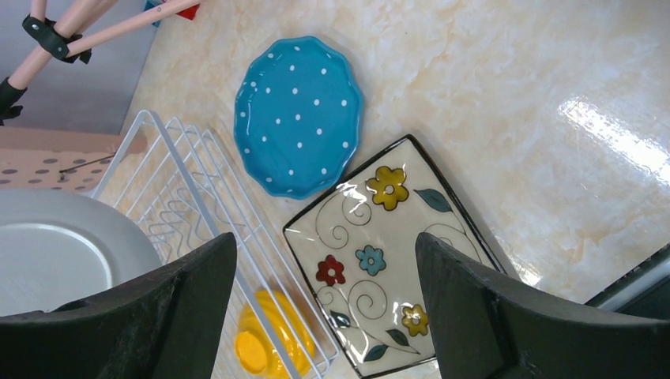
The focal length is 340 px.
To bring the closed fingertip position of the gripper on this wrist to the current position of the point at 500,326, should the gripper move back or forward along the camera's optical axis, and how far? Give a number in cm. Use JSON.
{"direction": "back", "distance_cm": 7.3}

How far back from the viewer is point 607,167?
28.4 cm

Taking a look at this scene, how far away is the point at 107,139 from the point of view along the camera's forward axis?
0.574 m

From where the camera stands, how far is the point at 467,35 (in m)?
0.332

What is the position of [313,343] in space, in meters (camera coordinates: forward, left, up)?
(0.441, 0.029, -0.197)

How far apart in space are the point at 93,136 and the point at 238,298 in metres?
0.359

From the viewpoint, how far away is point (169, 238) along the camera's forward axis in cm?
61.5

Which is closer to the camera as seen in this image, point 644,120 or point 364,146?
point 644,120

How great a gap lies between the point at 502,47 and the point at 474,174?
0.122m

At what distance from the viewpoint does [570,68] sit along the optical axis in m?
0.292

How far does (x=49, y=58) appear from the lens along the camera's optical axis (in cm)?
44.7

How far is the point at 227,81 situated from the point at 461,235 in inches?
15.43

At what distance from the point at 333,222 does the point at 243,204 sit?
168 mm

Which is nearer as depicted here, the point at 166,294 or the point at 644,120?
the point at 166,294

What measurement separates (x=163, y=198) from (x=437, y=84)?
50.7cm

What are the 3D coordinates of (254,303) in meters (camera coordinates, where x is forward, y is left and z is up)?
(0.359, 0.086, -0.118)

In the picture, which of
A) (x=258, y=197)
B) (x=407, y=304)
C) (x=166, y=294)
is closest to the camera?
(x=166, y=294)

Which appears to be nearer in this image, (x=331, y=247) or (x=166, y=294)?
(x=166, y=294)

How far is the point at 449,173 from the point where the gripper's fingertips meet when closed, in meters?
0.239

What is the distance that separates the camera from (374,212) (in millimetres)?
387

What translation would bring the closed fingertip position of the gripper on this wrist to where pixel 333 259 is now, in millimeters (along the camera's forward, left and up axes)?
(266, -1, -62)

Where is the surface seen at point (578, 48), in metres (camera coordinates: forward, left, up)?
(0.288, -0.207, 0.122)

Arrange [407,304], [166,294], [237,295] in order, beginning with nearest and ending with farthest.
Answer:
[166,294], [407,304], [237,295]

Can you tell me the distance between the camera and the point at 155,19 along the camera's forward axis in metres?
0.399

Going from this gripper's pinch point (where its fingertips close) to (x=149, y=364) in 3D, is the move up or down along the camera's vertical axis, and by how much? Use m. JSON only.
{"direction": "down", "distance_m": 0.019}

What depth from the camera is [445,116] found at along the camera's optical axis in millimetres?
349

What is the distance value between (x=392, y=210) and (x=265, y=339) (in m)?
0.219
